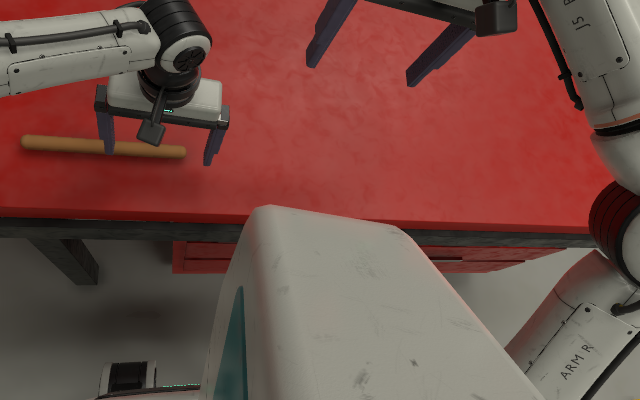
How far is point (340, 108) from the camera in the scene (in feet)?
2.951

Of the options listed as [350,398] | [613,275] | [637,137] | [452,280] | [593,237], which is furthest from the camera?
[452,280]

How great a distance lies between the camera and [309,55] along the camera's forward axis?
53.2 centimetres

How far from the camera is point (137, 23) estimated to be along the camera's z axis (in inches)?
16.45

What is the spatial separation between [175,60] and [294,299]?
39.5 centimetres

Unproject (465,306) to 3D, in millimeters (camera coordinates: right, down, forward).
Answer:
(47, 34, 150)

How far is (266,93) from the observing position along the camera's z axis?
2.828 ft

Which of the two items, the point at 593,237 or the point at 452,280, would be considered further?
the point at 452,280

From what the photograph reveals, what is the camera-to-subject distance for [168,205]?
0.740 m

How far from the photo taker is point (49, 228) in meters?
0.728

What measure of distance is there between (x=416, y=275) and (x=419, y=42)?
955 mm

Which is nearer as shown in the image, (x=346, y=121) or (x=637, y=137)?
(x=637, y=137)

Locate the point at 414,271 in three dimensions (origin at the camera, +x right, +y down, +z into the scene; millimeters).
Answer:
(33, 25, 162)

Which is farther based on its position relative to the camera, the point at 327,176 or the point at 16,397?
the point at 16,397

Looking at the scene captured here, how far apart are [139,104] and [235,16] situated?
43.2 cm

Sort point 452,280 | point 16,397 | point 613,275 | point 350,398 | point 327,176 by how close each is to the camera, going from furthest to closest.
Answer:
point 452,280 > point 16,397 > point 327,176 > point 613,275 > point 350,398

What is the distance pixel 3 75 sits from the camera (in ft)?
1.196

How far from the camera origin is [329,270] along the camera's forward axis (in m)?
0.147

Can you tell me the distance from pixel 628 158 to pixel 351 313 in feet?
1.053

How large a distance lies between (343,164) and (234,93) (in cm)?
23.6

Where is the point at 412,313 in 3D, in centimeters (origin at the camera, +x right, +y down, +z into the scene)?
(2.7, 3.3, 13.4)

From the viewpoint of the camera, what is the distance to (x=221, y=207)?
0.764 m

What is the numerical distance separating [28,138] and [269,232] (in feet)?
2.217
